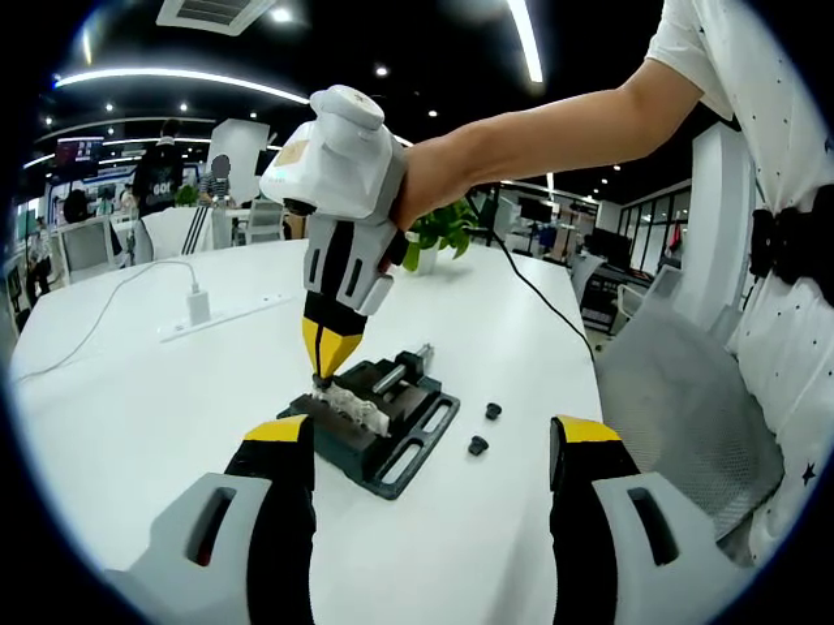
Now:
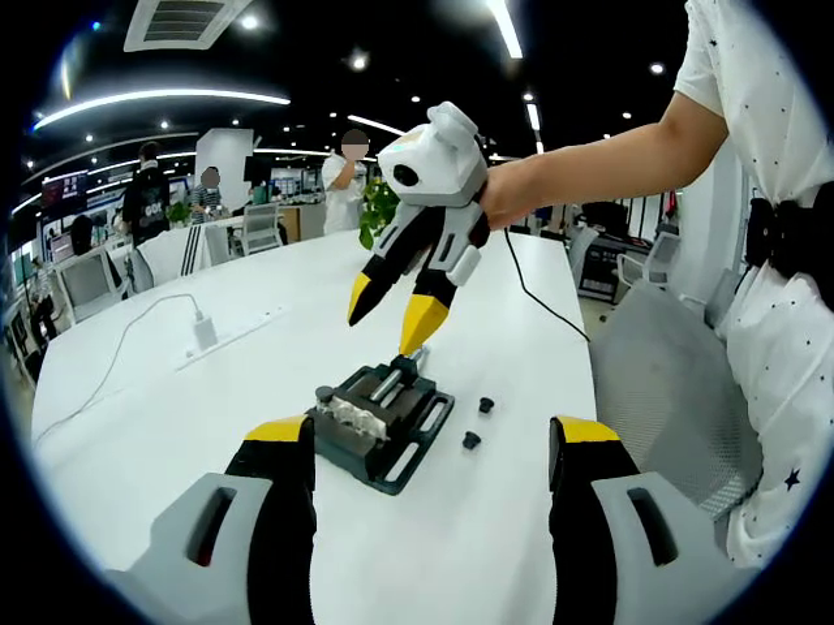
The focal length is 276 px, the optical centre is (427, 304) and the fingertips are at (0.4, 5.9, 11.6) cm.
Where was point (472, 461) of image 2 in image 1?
[477, 467]
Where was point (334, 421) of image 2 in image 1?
[330, 410]
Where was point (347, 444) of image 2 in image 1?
[342, 437]
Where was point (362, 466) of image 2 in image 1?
[358, 463]
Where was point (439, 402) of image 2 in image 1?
[444, 405]
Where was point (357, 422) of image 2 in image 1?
[356, 413]
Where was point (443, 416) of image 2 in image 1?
[448, 418]
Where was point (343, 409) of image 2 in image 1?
[341, 397]
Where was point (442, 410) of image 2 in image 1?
[446, 413]
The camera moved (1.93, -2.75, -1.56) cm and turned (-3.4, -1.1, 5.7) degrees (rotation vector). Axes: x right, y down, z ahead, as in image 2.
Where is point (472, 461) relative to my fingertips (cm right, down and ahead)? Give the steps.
Match in image 1: (477, 467)
Lens distortion: too large to triangulate
Depth ≈ 24.1 cm
Right of the camera ≈ 4.5 cm
Down from the camera ≈ 15.7 cm
Offset = (right, down, depth) - fingertips = (4.5, 15.7, 24.1) - (0.4, 5.9, 11.6) = (4.1, 9.8, 12.5) cm
Would the fingertips close on that exact spot? no
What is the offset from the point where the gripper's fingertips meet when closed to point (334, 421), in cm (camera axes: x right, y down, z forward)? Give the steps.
Match in image 1: (330, 410)
Lens distortion: too large to triangulate
Depth ≈ 22.6 cm
Right of the camera ≈ -8.5 cm
Down from the camera ≈ 10.7 cm
Offset = (right, down, depth) - fingertips = (-8.5, 10.7, 22.6) - (0.4, 5.9, 11.6) = (-8.9, 4.8, 11.0) cm
Would the fingertips close on that exact spot? no
